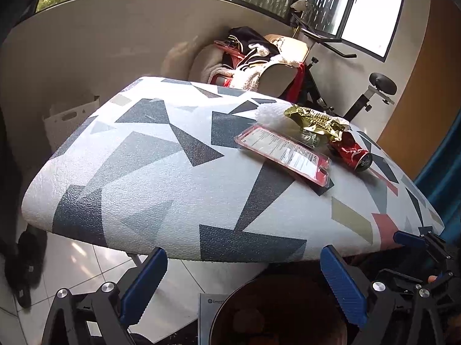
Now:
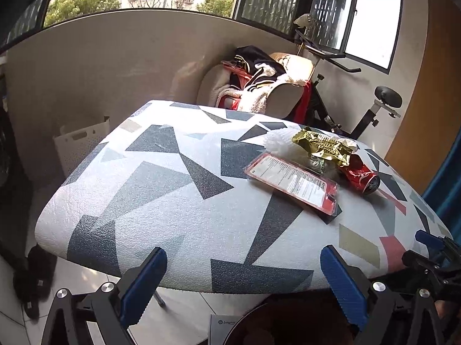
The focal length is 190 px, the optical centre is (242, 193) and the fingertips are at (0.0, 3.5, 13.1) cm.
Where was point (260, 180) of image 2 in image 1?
[251, 149]
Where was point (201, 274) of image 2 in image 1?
[189, 240]
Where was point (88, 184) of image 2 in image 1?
[76, 155]
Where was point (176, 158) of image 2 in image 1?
[166, 128]
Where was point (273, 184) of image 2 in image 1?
[265, 154]
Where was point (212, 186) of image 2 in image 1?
[202, 154]
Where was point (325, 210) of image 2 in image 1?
[317, 181]
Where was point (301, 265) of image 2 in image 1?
[293, 234]
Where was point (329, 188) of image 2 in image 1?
[321, 162]
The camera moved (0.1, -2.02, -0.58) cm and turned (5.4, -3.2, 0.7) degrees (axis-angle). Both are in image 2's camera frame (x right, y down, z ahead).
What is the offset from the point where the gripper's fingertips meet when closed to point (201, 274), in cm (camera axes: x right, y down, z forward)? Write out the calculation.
Same point in image 1: (189, 240)
Lens distortion: too large to triangulate
Estimated depth: about 17.8 cm
Right of the camera: about -4.1 cm
Down from the camera: about 8.3 cm
Offset = (right, down, depth) - fingertips = (-4.1, 8.3, 17.8) - (0.0, 3.5, 13.1) = (-4.1, 4.8, 4.7) cm
Between the fingers? no
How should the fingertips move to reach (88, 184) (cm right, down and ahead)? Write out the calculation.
Same point in image 1: (76, 155)
Lens distortion: too large to triangulate
Estimated depth: about 22.5 cm
Right of the camera: about -24.1 cm
Down from the camera: about -1.4 cm
Offset = (right, down, depth) - fingertips = (-24.1, -1.4, 22.5) - (0.0, 3.5, 13.1) = (-24.1, -4.9, 9.4) cm
Between the fingers? no
